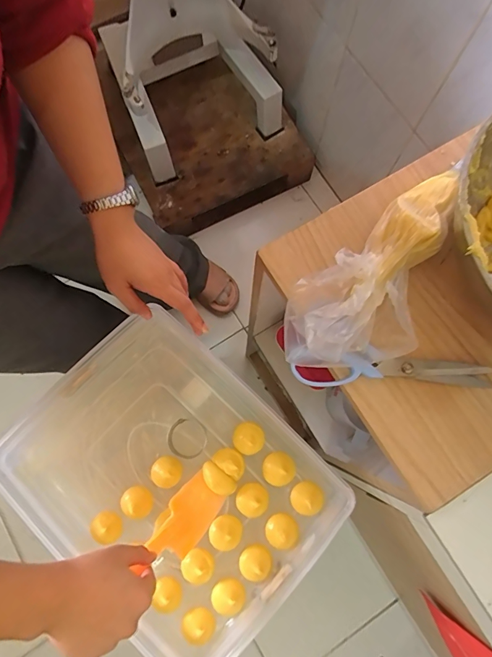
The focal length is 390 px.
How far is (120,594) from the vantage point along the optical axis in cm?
34.3

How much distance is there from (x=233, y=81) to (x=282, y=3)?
242 mm

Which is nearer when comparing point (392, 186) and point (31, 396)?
point (392, 186)

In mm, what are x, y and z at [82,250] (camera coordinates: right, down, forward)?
(-237, -112, 566)

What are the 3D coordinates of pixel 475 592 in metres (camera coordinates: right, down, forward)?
(0.204, 0.234, 0.346)

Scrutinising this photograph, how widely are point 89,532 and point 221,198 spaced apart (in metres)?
0.877

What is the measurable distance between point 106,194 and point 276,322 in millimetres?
430

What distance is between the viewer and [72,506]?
1.649 ft

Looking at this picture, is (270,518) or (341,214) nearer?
(341,214)

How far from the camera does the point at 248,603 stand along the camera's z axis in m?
0.479

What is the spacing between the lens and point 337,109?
0.975m

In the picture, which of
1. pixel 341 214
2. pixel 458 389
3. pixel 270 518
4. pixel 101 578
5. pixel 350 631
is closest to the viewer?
pixel 101 578

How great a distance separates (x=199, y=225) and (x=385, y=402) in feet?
3.180

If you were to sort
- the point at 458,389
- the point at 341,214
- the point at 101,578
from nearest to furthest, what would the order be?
the point at 101,578 → the point at 458,389 → the point at 341,214

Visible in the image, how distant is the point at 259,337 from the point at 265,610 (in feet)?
1.473

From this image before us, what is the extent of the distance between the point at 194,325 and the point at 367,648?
39.15 inches

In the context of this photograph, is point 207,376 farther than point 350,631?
No

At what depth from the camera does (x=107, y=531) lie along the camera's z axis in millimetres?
487

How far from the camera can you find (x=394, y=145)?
0.867m

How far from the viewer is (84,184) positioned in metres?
0.382

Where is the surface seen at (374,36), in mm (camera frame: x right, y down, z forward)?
(253, -575, 770)

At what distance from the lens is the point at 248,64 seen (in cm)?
103.6

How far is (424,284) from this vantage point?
0.394 m
